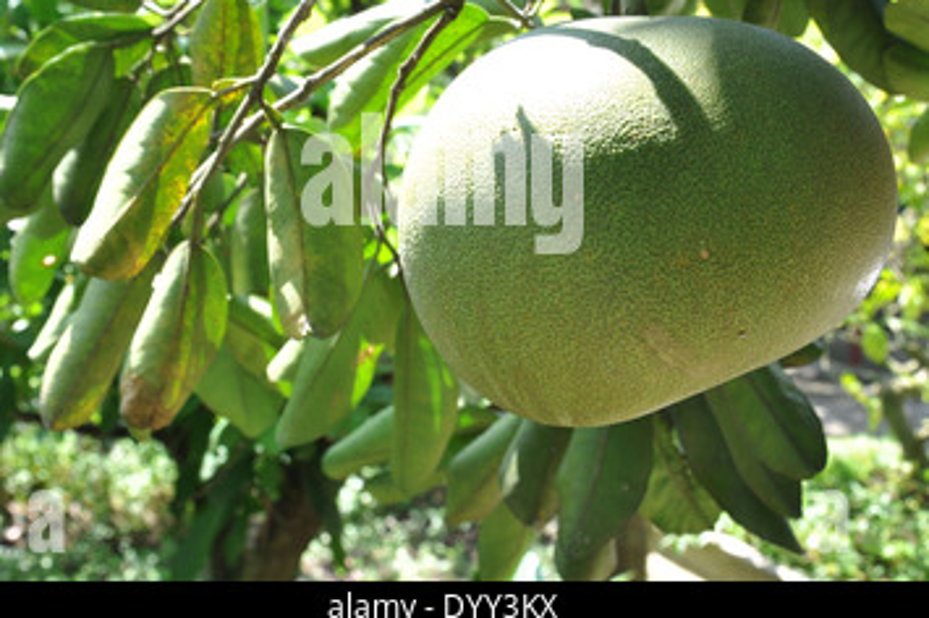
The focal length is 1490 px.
what depth is the pomelo fruit at column 642, row 216 at
=> 20.0 in from the camera.
How far does the elongated green leaf at column 312, row 234 sit from the point at column 126, row 30?
=> 7.5 in or so.
Quick check: how far is the point at column 600, row 391 from the pomelo fruit at column 642, row 216?
=> Around 2.6 in, point to point.
